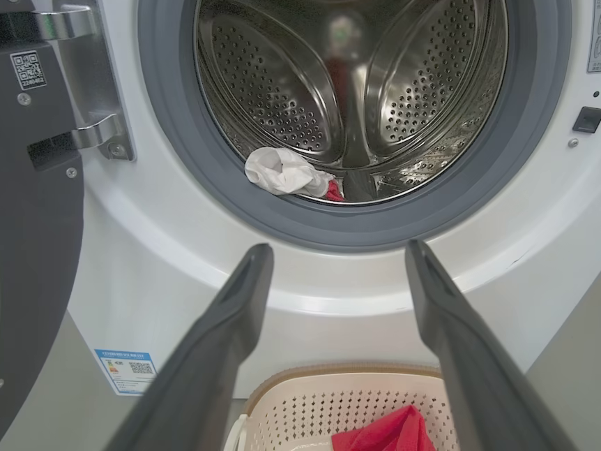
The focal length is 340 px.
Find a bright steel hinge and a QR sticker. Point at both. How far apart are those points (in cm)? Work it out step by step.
Bright steel hinge: pixel (86, 60), depth ≈ 23.8 cm
QR sticker: pixel (28, 70), depth ≈ 19.4 cm
Gap in the image plane ≈ 2.6 cm
Depth gap = 23.8 - 19.4 = 4.4 cm
Distance = sqrt(gap in the image plane^2 + depth gap^2) = sqrt(2.6^2 + 4.4^2) = 5.1 cm
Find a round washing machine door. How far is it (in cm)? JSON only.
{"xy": [9, 213], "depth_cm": 19.0}
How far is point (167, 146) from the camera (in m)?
0.294
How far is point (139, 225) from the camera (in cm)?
32.1
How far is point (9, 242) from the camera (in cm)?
19.1
